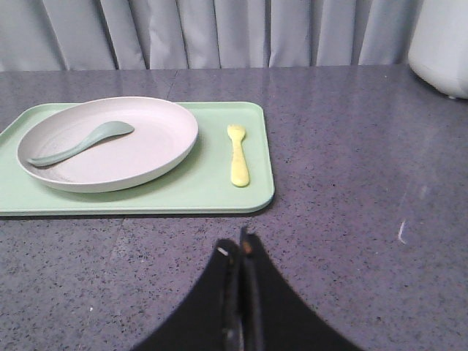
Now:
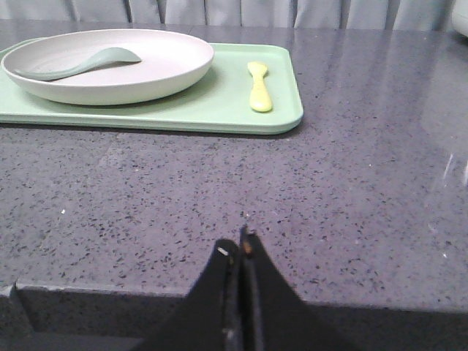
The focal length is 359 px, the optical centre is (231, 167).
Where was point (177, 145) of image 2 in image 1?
[172, 230]
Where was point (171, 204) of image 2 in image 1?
[172, 295]
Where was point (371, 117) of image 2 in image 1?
[331, 185]
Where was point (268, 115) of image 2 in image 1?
[246, 189]
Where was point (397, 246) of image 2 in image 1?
[341, 324]
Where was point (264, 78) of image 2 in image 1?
[242, 143]
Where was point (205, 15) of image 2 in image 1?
[187, 60]
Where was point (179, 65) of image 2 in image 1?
[168, 132]
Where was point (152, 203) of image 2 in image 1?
[157, 296]
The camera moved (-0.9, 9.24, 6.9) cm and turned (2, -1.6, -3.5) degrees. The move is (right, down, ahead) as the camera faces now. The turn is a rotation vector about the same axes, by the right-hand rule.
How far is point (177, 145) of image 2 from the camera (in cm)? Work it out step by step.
Match in image 1: (172, 230)
Lens distortion: small
Corrected for the turn = (172, 230) rotated by (-2, 1.6, 3.5) degrees = (178, 239)
Shift in y = 239 - 145 = 94 px
Pixels from centre = 239 - 167 = 72 px
Depth = (focal length * move down - pixels from centre * move ahead) / shift = (359 * 9.24 - 72 * 6.9) / 94 = (3317.16 - 496.8) / 94 = 2820.36 / 94 = 30.0 cm
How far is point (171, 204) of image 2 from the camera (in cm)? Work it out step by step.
Match in image 1: (172, 295)
Lens distortion: small
Corrected for the turn = (172, 295) rotated by (-2, 1.6, 3.5) degrees = (173, 305)
Shift in y = 305 - 204 = 101 px
Pixels from centre = 305 - 167 = 138 px
Depth = (focal length * move down - pixels from centre * move ahead) / shift = (359 * 9.24 - 138 * 6.9) / 101 = (3317.16 - 952.2) / 101 = 2364.96 / 101 = 23.4 cm
